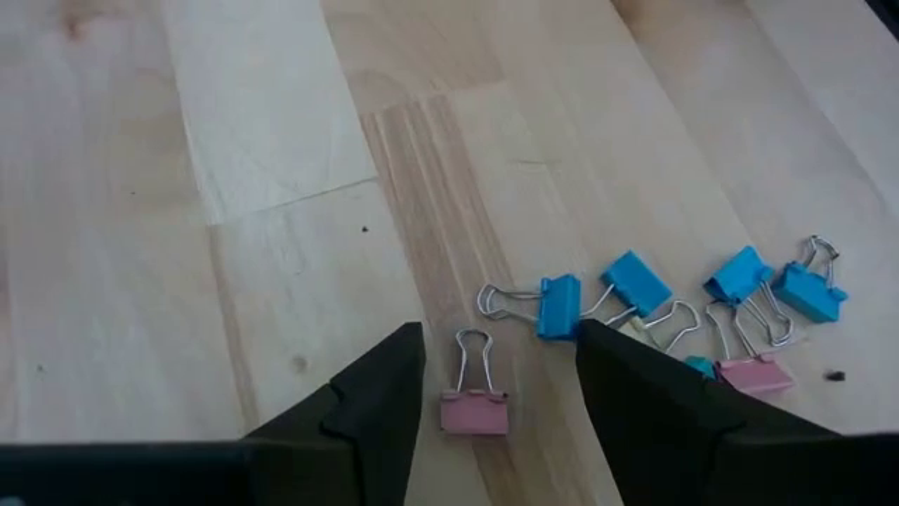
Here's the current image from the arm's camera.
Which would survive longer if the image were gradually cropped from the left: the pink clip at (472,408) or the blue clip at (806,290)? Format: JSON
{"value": "the blue clip"}
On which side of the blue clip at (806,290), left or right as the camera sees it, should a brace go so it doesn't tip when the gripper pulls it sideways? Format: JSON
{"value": "left"}
